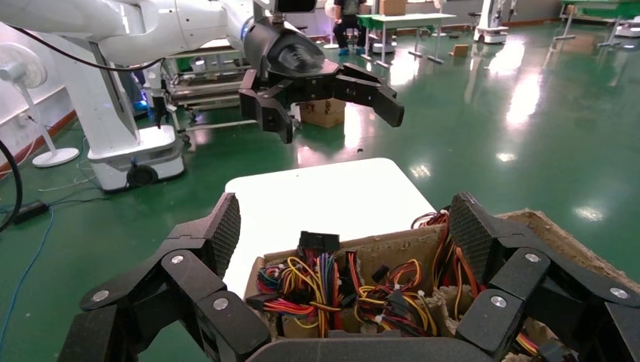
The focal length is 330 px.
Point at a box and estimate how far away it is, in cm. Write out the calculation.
Position in the image: (321, 112)
Edges: (300, 113), (344, 113)
Apparent size = 344 - 300 = 44 px
Actual size ≈ 41.9 cm
Distance from the camera = focal length × actual size / apparent size = 330 × 41.9 / 44 = 314.2 cm
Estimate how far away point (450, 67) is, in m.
4.244
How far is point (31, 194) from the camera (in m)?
2.248
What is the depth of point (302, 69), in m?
0.337
